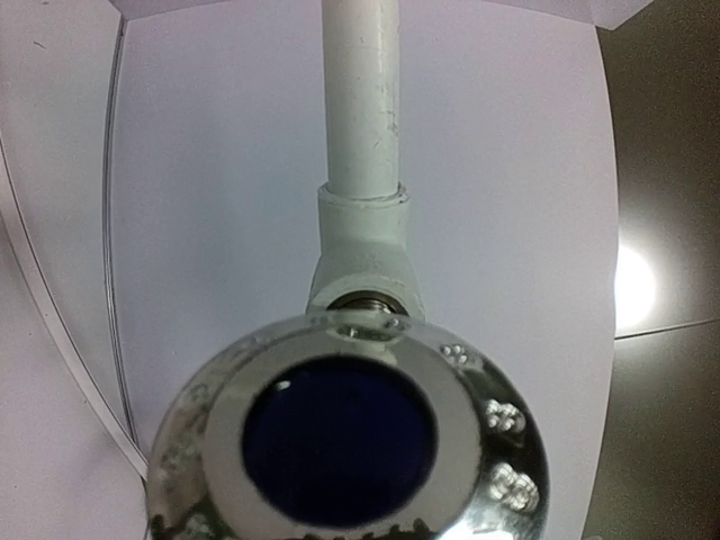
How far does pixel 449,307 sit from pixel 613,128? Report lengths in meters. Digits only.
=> 0.515
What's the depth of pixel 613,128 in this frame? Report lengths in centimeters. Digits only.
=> 63.2
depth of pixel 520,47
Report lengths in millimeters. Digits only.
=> 594
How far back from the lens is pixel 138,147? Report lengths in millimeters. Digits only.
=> 574
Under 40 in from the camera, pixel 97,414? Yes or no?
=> yes
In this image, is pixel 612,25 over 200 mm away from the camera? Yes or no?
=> yes
